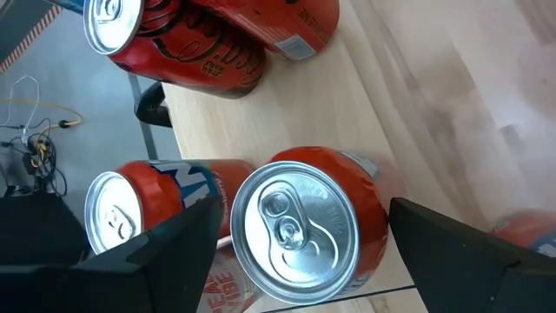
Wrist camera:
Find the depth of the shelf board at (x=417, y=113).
24 cm

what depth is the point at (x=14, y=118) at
246 cm

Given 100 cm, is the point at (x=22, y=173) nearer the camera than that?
no

